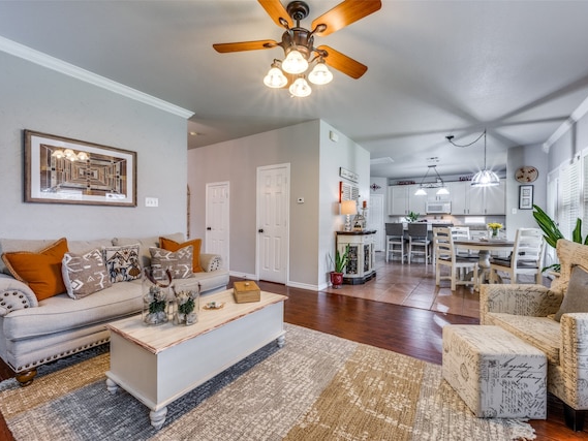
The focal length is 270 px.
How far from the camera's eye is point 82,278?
7.16 ft

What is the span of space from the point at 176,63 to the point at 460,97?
10.6 ft

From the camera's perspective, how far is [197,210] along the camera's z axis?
5.61 metres

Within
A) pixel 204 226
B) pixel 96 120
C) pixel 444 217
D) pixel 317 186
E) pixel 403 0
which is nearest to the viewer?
pixel 403 0

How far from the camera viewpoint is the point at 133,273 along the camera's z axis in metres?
2.77

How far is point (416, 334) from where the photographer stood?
2.47 m

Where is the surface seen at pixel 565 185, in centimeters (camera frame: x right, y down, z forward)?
(435, -56, 409)

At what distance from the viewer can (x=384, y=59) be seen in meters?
2.45

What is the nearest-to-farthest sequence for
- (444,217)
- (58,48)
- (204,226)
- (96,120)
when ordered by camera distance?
(58,48)
(96,120)
(204,226)
(444,217)

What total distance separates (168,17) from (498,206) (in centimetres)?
873

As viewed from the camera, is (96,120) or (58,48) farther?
(96,120)

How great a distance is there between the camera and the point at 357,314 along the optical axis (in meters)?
2.99

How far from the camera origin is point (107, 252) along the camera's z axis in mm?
2661

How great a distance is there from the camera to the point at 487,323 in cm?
193

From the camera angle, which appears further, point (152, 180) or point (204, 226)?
point (204, 226)

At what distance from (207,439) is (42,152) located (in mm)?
2916

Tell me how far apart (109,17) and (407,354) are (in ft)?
11.5

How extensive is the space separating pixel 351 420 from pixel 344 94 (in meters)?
3.14

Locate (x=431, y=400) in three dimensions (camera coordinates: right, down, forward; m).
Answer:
(0.82, 1.07, 1.55)

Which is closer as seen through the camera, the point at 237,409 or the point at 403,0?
the point at 237,409

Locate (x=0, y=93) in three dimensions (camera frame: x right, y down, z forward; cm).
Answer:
(-255, -110, 241)

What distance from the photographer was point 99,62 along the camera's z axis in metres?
2.69

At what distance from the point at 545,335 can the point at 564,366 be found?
24 cm
